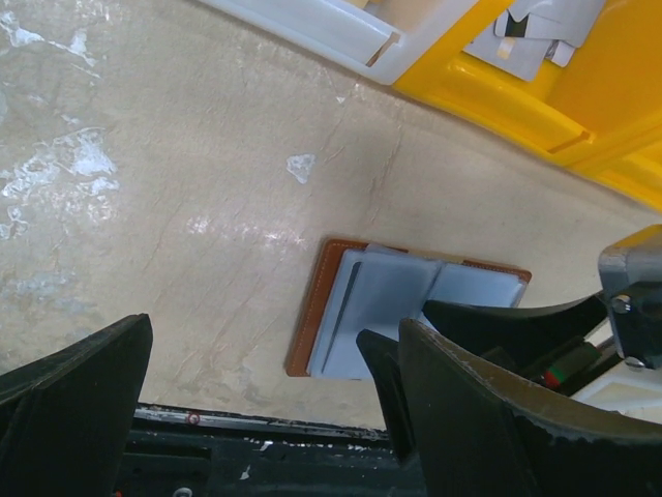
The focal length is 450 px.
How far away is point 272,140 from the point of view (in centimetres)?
24.1

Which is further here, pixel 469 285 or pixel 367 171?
pixel 469 285

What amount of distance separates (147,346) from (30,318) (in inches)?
5.89

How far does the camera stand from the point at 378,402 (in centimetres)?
34.5

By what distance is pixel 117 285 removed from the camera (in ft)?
0.808

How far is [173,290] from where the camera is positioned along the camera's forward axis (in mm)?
258

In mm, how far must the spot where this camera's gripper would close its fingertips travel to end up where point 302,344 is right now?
151

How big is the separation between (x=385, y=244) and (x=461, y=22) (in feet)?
0.465

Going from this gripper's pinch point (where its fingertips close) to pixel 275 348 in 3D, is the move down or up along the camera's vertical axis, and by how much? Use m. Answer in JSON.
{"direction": "down", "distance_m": 0.041}

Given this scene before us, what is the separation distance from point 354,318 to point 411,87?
0.477 feet

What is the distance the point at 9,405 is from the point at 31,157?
7.12 inches

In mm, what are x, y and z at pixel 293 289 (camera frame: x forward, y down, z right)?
(282, 26, -25)

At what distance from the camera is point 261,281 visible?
273 mm

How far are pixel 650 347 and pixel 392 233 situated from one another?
16.0cm

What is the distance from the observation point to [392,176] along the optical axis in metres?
0.272

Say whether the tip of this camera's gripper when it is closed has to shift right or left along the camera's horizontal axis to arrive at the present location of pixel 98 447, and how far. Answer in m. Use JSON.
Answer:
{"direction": "left", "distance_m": 0.037}

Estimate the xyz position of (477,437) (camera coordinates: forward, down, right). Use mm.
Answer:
(87, 36, 28)

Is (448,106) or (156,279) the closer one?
(448,106)

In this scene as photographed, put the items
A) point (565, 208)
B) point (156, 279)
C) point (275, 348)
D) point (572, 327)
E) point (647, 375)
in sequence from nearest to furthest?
point (647, 375) → point (572, 327) → point (156, 279) → point (275, 348) → point (565, 208)

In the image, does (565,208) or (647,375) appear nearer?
(647,375)

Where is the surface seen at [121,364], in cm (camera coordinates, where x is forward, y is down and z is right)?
(11.7, 3.2, -5.7)

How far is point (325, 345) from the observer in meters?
0.293

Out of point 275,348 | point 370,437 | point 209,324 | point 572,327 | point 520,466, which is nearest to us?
point 520,466

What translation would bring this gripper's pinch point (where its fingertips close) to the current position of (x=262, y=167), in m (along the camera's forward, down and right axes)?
(0.098, -0.071, -0.019)

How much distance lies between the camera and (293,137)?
0.244 metres

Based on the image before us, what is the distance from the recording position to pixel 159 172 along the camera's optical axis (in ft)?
0.752

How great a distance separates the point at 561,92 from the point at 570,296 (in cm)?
16.6
